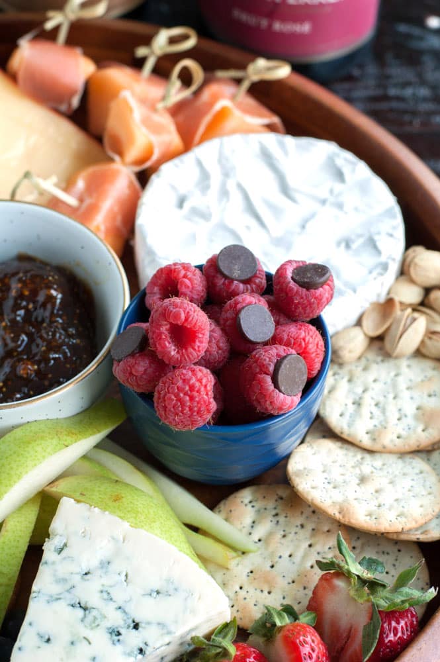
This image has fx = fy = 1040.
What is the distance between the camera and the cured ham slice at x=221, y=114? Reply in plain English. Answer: Relative to the camera, the cured ham slice at x=221, y=114 sits at a depth of 44.8 cm.
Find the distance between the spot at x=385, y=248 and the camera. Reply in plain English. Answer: The distance between the lens and the spot at x=385, y=248 is 40.1 cm.
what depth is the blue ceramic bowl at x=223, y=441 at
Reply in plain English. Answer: In camera coordinates, the blue ceramic bowl at x=223, y=441 has a depth of 33.5 cm.
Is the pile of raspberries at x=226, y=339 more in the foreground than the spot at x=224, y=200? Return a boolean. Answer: true
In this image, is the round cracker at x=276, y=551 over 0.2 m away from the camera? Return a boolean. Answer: true
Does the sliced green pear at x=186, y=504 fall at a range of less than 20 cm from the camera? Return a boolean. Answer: false
